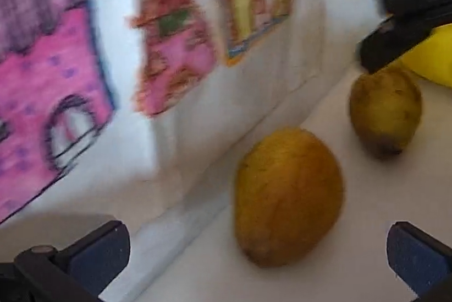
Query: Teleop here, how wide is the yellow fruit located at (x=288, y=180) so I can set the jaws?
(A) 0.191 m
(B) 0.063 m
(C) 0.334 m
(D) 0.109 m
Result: B
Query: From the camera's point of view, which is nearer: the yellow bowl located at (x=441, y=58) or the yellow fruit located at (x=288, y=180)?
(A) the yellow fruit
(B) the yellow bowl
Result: A
